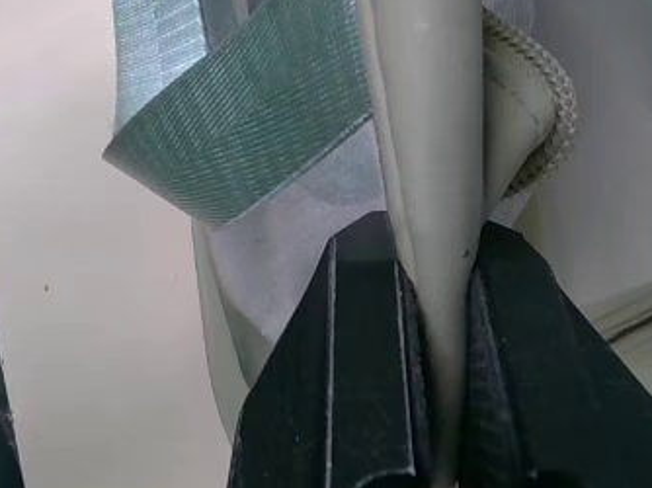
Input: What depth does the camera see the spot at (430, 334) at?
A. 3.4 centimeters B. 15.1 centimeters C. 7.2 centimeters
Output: C.
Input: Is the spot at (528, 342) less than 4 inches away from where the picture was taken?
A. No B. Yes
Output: B.
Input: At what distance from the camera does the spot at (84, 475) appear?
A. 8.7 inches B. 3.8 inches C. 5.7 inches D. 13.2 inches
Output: A.
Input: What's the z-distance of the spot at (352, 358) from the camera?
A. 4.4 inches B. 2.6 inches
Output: B.
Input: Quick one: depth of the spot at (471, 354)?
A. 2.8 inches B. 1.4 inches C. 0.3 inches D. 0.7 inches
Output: A.
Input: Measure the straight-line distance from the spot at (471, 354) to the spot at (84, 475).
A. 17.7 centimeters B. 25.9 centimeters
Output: A.
